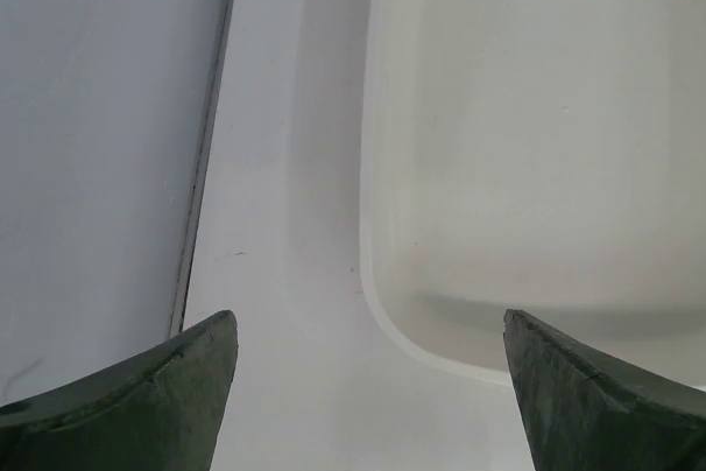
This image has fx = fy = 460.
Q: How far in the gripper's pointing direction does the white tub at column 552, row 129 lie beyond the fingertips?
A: Estimated 26.6 cm.
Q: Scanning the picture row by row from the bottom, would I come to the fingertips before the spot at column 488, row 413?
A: No.
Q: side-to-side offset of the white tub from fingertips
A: Roughly 16.0 cm right for the white tub.
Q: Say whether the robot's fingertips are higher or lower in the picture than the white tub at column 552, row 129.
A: The robot's fingertips are lower in the picture.
